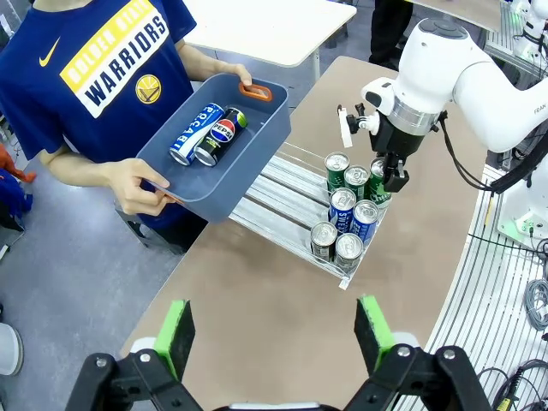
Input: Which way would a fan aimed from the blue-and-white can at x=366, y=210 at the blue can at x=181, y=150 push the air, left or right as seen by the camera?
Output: Left
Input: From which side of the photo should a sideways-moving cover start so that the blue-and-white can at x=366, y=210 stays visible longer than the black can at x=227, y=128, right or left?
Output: Left
